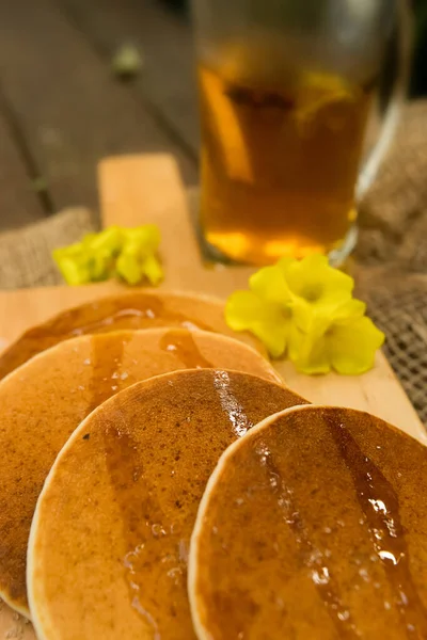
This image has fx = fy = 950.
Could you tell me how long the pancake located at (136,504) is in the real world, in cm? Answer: I'd put the pancake located at (136,504) at 8.7 centimetres.
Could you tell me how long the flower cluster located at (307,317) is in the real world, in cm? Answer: I'd put the flower cluster located at (307,317) at 5.4 centimetres.
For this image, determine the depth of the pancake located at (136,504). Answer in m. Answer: 0.264 metres from the camera.
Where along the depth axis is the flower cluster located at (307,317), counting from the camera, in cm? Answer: The camera is 32.7 centimetres from the flower cluster located at (307,317).
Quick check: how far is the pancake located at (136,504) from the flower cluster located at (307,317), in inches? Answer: About 3.9 inches.
